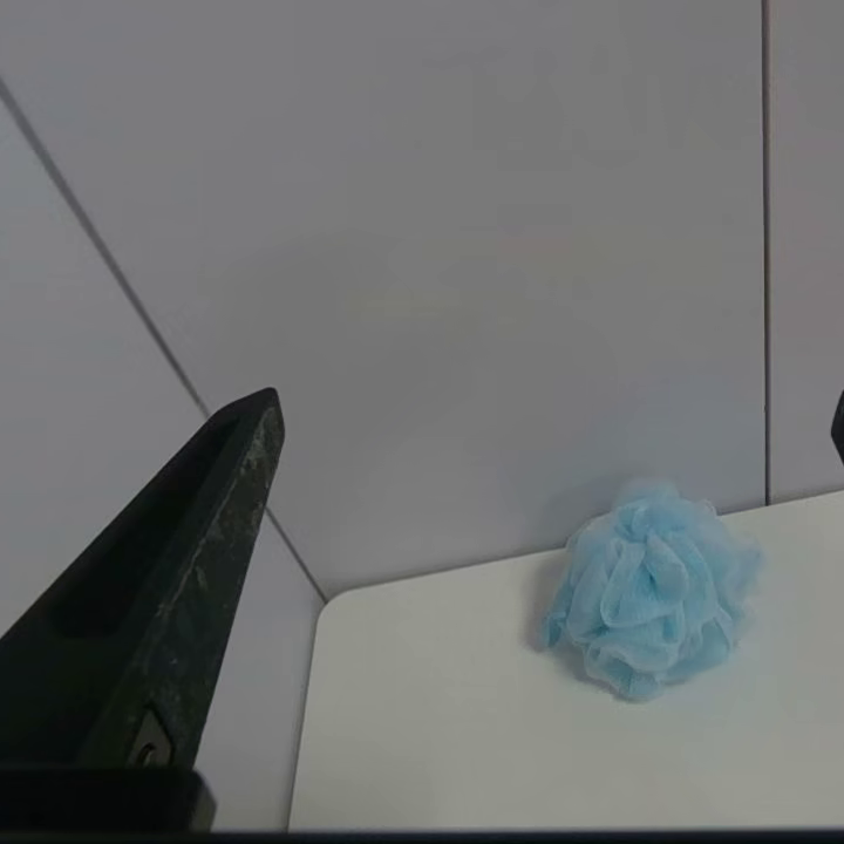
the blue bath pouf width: 131mm
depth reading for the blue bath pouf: 489mm
